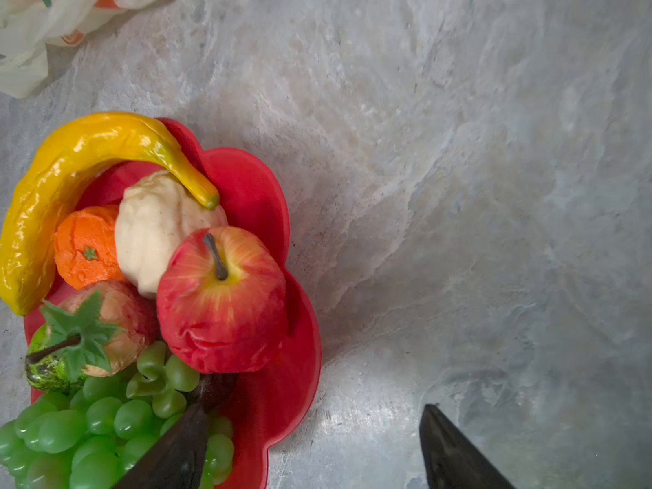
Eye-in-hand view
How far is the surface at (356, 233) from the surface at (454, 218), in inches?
2.3 inches
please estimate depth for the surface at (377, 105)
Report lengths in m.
0.189 metres
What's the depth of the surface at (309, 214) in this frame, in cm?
19.6 centimetres
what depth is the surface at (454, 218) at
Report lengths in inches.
6.6 inches
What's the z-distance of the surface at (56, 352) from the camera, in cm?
13.3 centimetres
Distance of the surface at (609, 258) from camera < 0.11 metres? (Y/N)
N
